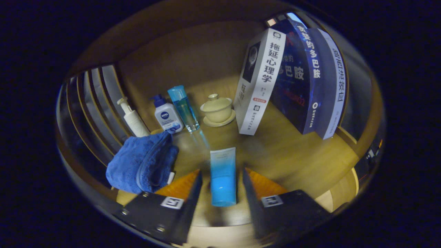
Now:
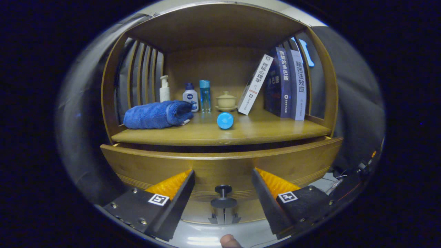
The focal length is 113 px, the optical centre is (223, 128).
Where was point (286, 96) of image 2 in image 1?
[314, 105]
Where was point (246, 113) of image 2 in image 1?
[252, 134]
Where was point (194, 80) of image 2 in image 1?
[163, 84]
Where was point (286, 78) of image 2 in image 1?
[316, 74]
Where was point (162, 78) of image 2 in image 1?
[119, 102]
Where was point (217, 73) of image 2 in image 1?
[193, 66]
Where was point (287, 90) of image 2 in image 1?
[317, 94]
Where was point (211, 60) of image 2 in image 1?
[178, 48]
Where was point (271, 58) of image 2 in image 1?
[283, 35]
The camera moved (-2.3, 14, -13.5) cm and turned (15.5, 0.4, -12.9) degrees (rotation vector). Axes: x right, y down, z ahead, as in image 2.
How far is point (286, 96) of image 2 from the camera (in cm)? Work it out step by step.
In image 1: (314, 105)
Lens distortion: too large to triangulate
Depth by eye ≈ 28.5 cm
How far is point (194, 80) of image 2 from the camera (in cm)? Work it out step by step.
In image 1: (163, 84)
Lens distortion: too large to triangulate
Depth by eye ≈ 45.1 cm
